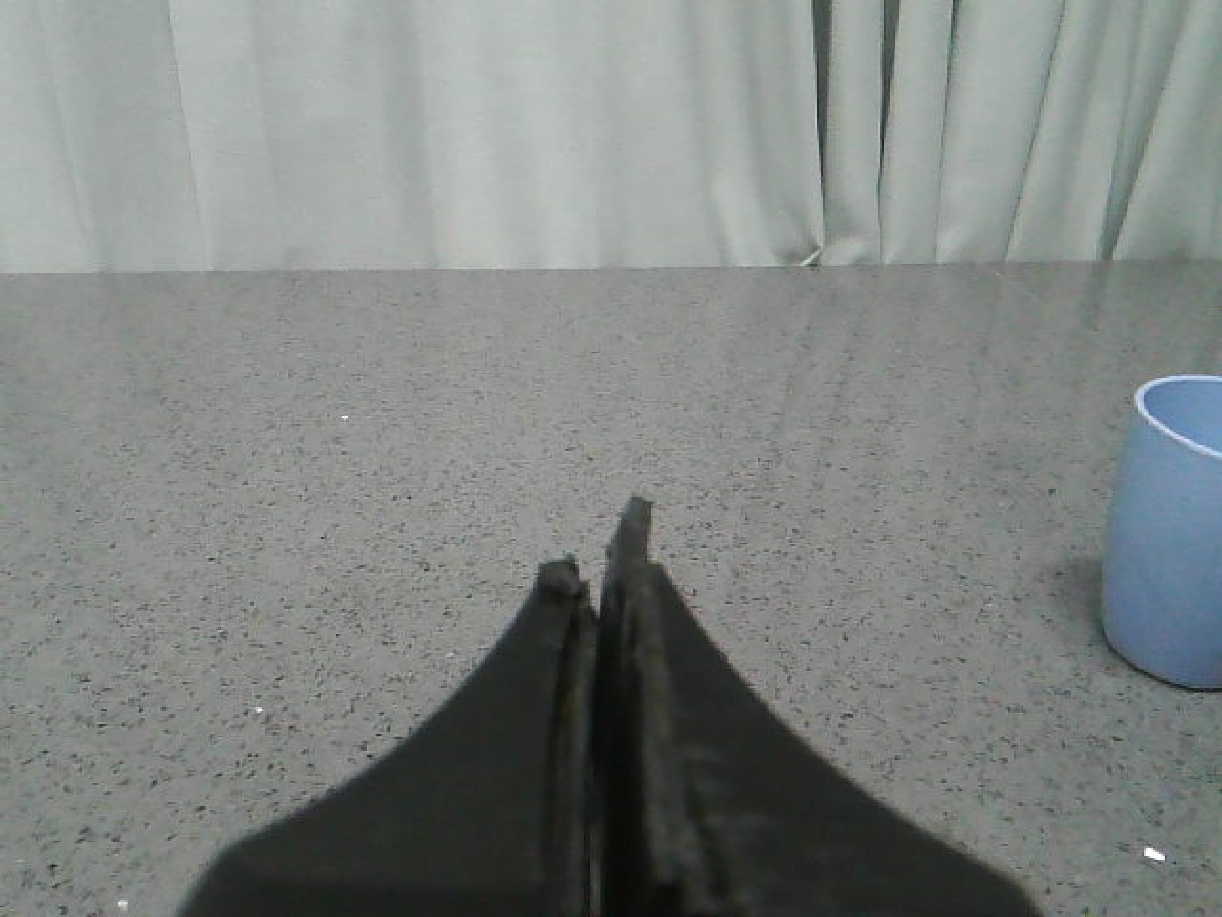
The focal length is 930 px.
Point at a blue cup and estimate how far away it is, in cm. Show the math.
Position in the image: (1165, 524)
Endpoints: (1161, 379), (1161, 679)
Apparent size = 679 − 379 = 300 px
True size ≈ 11.6 cm
Distance from the camera = focal length × true size ÷ apparent size = 930 × 11.6 ÷ 300 = 36.0 cm
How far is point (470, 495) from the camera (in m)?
0.48
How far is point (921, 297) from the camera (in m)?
0.77
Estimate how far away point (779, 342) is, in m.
0.68
